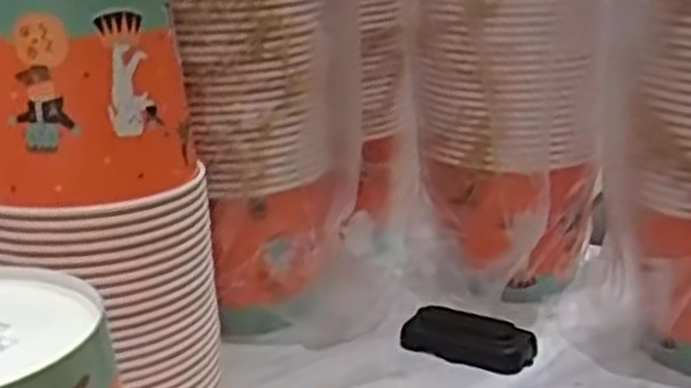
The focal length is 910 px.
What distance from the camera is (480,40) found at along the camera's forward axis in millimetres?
730

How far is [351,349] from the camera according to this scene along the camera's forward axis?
737mm

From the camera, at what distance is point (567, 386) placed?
678 millimetres

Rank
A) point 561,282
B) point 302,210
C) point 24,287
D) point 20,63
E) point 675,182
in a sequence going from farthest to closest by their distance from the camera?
point 561,282 > point 302,210 > point 675,182 > point 20,63 > point 24,287

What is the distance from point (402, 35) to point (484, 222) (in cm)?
18.9

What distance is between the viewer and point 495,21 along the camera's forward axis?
72.7cm

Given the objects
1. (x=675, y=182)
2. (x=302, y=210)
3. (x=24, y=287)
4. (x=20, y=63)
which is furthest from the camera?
(x=302, y=210)

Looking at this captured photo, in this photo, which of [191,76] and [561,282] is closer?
[191,76]

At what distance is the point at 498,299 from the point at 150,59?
0.37 m

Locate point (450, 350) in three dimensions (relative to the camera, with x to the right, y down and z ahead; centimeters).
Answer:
(8.4, 12.5, 72.2)

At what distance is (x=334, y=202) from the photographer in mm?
717

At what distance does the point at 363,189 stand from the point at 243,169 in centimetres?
19.8

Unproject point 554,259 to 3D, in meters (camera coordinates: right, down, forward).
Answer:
(0.185, 0.058, 0.799)

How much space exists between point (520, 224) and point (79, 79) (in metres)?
0.36

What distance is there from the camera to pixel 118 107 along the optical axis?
0.57 m

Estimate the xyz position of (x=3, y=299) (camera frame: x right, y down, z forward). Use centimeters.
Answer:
(-15.6, 4.8, 41.9)

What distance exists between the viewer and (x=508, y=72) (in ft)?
2.42

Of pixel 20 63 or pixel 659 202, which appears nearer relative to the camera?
pixel 20 63

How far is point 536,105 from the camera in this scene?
74.7 centimetres

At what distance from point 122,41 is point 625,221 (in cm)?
37.2

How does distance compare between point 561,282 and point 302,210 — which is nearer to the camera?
point 302,210

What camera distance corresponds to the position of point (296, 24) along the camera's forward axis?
0.69 metres

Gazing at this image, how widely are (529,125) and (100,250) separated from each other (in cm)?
36.4
